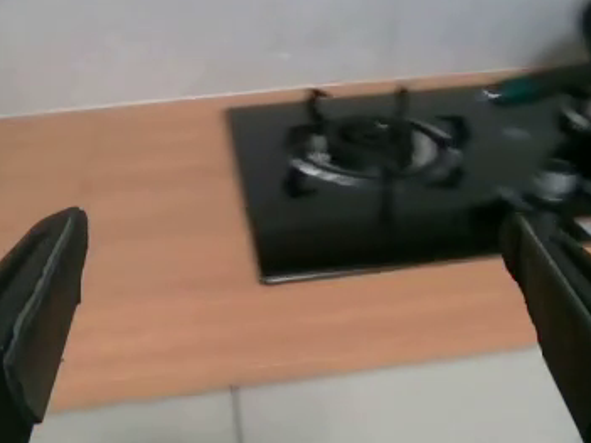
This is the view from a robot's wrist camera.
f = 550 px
**Range to the surface at (181, 106)?**
87.7 cm.

**Range to the surface at (280, 438)?**
53.8 cm.

**Range to the surface at (175, 359)?**
43.9 cm.

**Range to the surface at (362, 159)?**
69.6 cm.

**Range to the surface at (460, 88)?**
94.0 cm.

**Range to the surface at (290, 268)?**
53.7 cm.

**The surface at (290, 268) from the surface at (181, 231), distance?**
13.3 cm.

